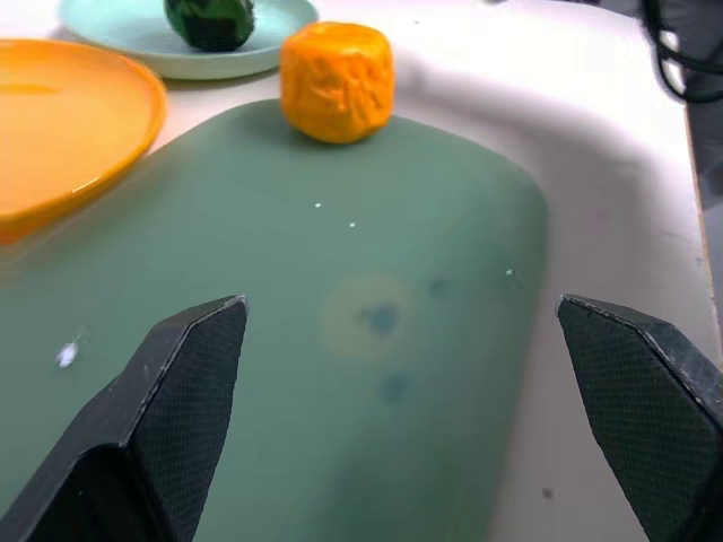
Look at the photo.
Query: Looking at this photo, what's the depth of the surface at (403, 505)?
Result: 13.4cm
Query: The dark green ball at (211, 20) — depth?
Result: 31.4cm
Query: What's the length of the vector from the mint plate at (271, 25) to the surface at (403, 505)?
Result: 40.1cm
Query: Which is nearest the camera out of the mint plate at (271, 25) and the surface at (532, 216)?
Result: the surface at (532, 216)
